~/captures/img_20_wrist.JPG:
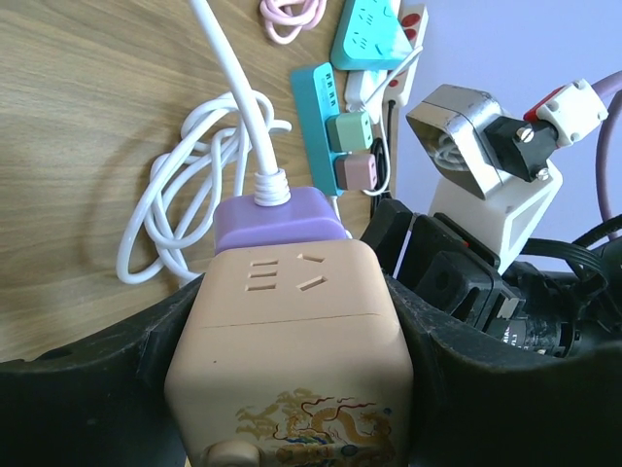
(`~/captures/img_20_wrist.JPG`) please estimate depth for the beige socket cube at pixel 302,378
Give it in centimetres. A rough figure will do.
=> 8 centimetres
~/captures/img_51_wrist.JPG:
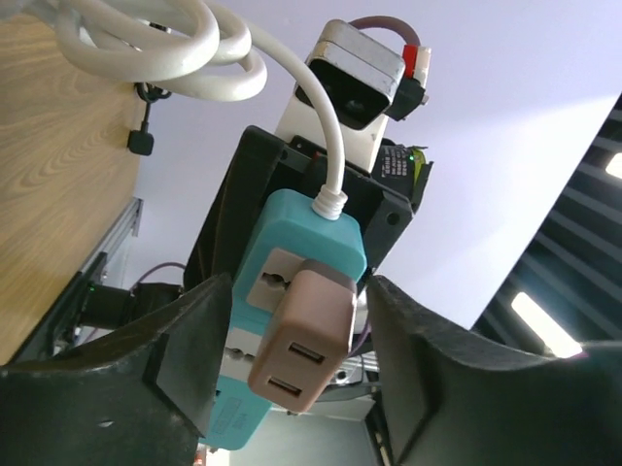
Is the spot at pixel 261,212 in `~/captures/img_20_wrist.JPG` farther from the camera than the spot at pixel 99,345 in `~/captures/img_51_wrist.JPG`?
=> yes
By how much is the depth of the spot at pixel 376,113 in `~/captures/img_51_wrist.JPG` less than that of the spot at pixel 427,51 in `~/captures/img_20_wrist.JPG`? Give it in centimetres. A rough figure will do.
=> 61 centimetres
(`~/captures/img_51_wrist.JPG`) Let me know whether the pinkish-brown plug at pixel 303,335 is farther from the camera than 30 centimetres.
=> no
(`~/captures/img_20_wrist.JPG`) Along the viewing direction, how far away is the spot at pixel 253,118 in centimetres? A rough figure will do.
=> 14 centimetres
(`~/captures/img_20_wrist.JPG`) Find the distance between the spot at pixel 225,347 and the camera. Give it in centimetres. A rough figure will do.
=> 8 centimetres
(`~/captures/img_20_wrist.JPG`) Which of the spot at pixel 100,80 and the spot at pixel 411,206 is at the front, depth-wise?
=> the spot at pixel 100,80
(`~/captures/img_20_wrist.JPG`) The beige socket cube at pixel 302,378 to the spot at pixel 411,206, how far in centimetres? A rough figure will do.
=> 79 centimetres
